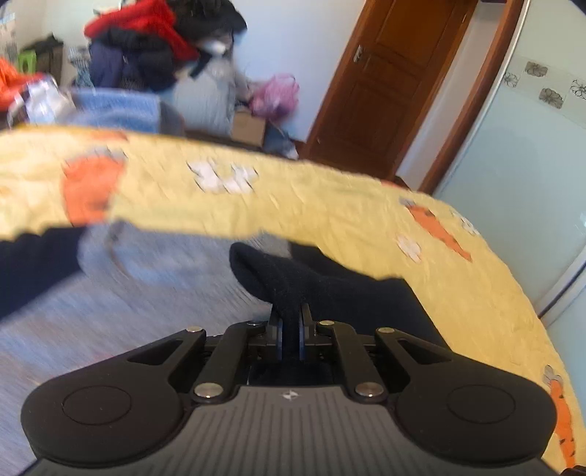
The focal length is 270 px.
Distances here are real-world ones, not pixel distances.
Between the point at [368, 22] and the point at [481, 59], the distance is 93.6 centimetres.
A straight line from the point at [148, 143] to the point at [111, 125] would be 17.6 centimetres long.
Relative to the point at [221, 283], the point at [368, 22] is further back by 124.7 centimetres.
